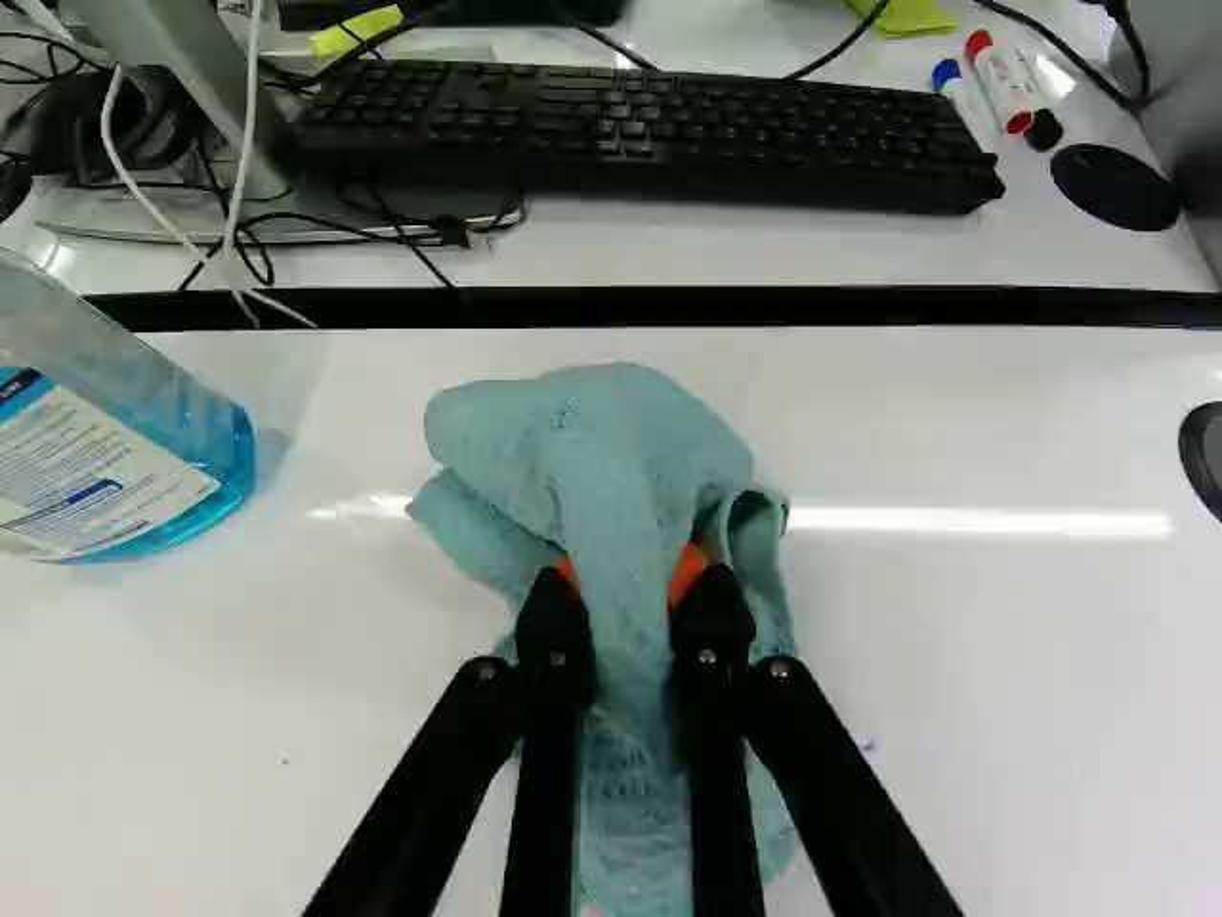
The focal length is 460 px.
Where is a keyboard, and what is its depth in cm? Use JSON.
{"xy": [652, 134], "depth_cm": 28.1}
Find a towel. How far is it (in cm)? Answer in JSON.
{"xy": [604, 467], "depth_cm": 12.4}
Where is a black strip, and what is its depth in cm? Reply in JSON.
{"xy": [600, 306], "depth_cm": 27.5}
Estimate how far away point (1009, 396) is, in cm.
24.7
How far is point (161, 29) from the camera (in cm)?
20.2
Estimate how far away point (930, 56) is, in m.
0.370
